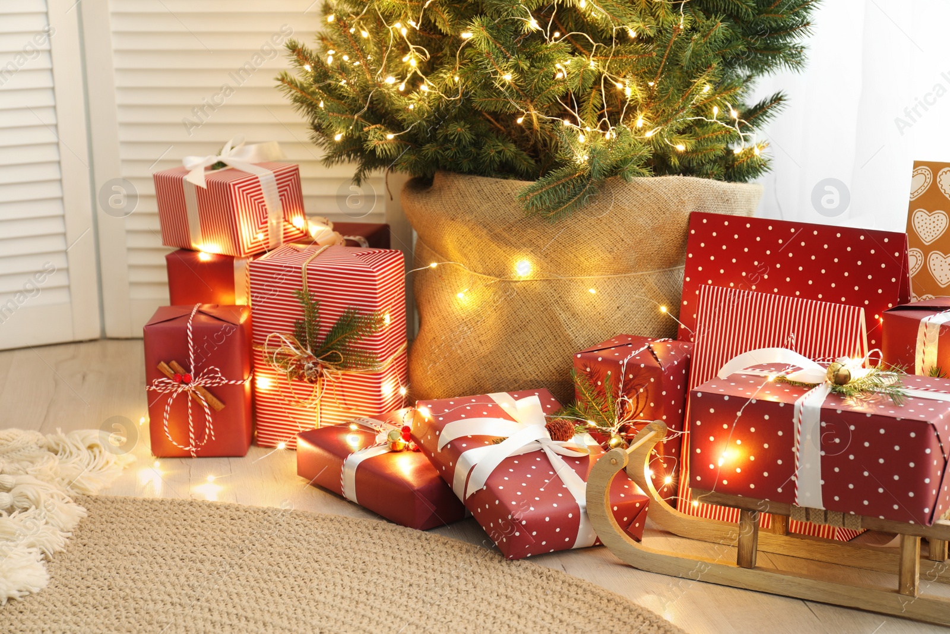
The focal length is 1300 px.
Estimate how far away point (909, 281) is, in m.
1.570
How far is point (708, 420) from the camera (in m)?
1.399
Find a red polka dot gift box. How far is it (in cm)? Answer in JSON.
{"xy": [520, 470], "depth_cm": 151.7}
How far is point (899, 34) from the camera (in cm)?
169.6
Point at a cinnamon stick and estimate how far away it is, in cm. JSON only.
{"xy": [204, 393], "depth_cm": 169.6}
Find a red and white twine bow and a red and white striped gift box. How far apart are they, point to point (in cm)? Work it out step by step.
Red and white twine bow: at (192, 391), depth ≈ 169.4 cm
Red and white striped gift box: at (755, 331), depth ≈ 159.7 cm
Offset across the image ≈ 72.0 cm
Depth offset = 169.4 - 159.7 = 9.7 cm
Distance = √(offset across the image² + depth offset²) = √(72.0² + 9.7²) = 72.7 cm
